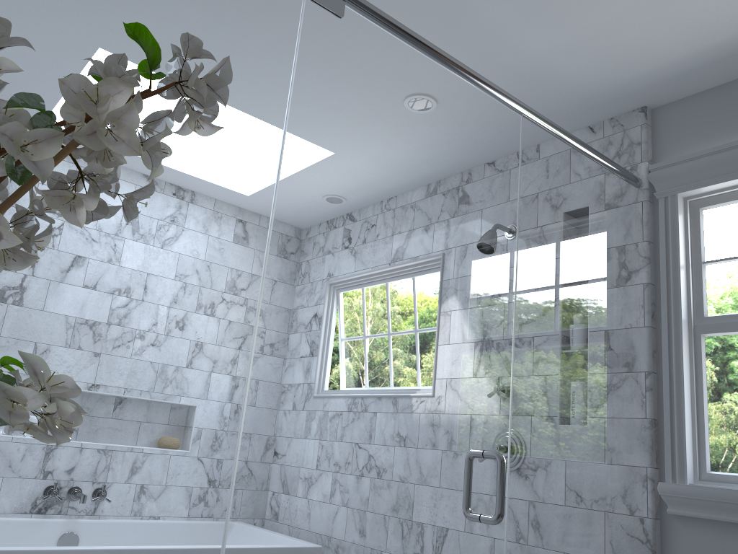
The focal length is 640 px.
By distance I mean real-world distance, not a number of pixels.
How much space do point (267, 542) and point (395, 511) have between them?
920 mm

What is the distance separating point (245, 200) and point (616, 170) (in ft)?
14.5

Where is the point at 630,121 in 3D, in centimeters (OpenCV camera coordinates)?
(104, -62, 255)

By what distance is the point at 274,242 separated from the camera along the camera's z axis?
629 centimetres

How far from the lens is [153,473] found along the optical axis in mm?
4755

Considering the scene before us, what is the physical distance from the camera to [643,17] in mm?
2044

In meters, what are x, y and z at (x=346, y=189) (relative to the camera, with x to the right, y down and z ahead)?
(-0.22, -0.84, 6.13)

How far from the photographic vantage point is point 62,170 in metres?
5.68

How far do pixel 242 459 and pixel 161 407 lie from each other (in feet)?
2.54

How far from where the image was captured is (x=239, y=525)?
473 cm

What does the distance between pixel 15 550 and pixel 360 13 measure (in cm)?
357

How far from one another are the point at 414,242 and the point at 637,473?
261 centimetres

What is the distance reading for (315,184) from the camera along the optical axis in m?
6.08

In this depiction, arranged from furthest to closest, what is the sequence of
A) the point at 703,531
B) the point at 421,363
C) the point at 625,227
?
1. the point at 625,227
2. the point at 421,363
3. the point at 703,531

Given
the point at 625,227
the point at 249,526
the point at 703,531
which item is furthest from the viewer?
the point at 625,227

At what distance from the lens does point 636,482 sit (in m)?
4.58

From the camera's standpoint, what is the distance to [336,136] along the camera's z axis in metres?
5.82

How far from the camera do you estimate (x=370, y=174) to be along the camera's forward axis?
6.04 meters

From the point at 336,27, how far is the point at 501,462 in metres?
4.75

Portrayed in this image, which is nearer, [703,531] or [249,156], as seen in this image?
[703,531]

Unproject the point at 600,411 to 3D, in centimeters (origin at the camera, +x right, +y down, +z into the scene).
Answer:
(174, 101, 480)

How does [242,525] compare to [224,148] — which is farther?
[224,148]

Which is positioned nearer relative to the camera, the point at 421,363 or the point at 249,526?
the point at 249,526
